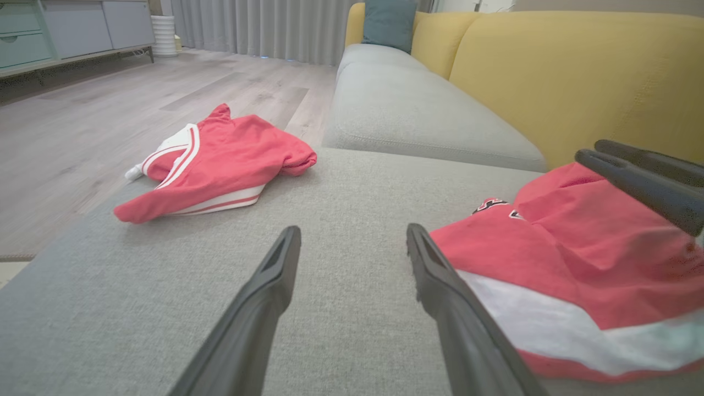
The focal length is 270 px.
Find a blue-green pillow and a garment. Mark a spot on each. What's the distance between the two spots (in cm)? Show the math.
Blue-green pillow: at (389, 14), depth ≈ 232.5 cm
Garment: at (213, 165), depth ≈ 28.4 cm
Gap across the image ≈ 173.8 cm
Depth gap = 232.5 − 28.4 = 204.1 cm
Distance = √(gap across the image² + depth gap²) = √(173.8² + 204.1²) = 268.1 cm
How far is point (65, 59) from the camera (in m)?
1.60
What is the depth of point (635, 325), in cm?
17.7
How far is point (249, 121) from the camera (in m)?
0.36
